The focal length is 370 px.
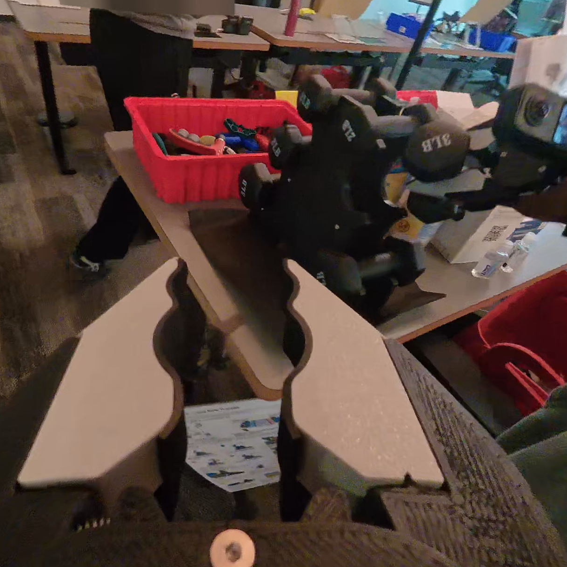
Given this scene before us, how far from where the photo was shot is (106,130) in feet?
8.068

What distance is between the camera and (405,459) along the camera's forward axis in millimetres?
69

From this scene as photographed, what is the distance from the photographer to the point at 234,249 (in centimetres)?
66.5

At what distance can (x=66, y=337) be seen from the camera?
1.287 m

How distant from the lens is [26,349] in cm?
119.4

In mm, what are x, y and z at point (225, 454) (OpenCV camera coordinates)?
(-126, 347, 733)

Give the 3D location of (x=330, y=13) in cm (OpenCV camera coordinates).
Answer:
(24.5, -164.8, 243.1)

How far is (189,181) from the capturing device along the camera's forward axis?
70.7 cm

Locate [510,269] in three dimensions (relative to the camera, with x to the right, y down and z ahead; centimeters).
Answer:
(45.2, -2.5, 84.9)

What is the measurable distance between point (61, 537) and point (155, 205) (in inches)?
28.26

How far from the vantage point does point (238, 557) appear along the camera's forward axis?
1.96 inches

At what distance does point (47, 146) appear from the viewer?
214.3cm

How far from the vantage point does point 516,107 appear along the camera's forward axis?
1.120 ft
